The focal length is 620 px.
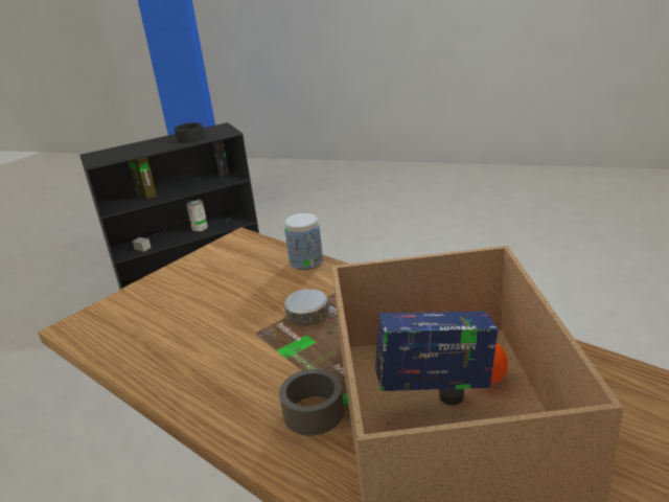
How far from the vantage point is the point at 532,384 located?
0.974 meters

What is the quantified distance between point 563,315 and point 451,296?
150.9 centimetres

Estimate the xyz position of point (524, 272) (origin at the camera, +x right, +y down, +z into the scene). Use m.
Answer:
(0.296, 0.033, 0.963)

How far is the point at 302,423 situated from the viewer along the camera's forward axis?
0.921 metres

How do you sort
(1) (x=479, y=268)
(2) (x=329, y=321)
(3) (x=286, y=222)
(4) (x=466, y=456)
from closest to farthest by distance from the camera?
(4) (x=466, y=456) → (1) (x=479, y=268) → (2) (x=329, y=321) → (3) (x=286, y=222)

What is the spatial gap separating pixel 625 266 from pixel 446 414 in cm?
206.5

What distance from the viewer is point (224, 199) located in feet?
8.617

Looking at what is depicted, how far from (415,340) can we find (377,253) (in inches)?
83.66

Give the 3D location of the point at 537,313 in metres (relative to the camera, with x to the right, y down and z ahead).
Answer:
(0.301, 0.092, 0.912)

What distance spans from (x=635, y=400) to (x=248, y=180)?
1.770 meters

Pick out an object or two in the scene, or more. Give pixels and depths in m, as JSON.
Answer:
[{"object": "jar", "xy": [303, 241], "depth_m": 1.340}, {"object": "box", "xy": [435, 350], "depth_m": 0.875}, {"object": "cap", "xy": [452, 396], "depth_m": 0.951}]

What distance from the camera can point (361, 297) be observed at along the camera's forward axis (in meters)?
1.061

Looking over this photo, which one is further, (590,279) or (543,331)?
(590,279)

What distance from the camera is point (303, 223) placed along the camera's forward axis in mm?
1341

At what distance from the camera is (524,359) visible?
100.2 centimetres

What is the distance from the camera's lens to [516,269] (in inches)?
38.79

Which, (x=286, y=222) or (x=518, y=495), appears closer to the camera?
(x=518, y=495)

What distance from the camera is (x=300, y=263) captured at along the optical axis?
1367mm
